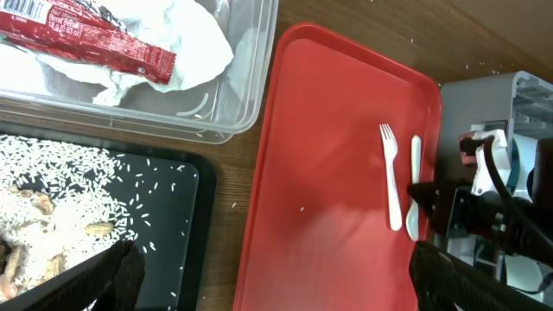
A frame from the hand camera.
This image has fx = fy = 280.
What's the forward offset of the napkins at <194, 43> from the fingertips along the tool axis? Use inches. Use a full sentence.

To be level with the napkins at <194, 43>, the gripper must still advance 8.6 inches.

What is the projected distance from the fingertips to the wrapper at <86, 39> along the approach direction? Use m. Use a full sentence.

The approach depth from the fingertips to the wrapper at <86, 39> is about 0.157 meters.

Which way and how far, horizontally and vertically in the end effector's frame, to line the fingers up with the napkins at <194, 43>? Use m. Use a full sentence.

Aligning the claw with the napkins at <194, 43> in the gripper's own frame takes 0.079 meters to the left and 0.052 meters up.

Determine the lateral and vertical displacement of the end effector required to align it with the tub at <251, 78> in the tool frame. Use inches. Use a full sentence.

Aligning the claw with the tub at <251, 78> in gripper coordinates takes 0.8 inches to the left and 1.3 inches up.

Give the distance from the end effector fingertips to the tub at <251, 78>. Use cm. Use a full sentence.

The separation between the fingertips and the tub at <251, 78> measures 15.1 centimeters.

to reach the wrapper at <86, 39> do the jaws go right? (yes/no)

No

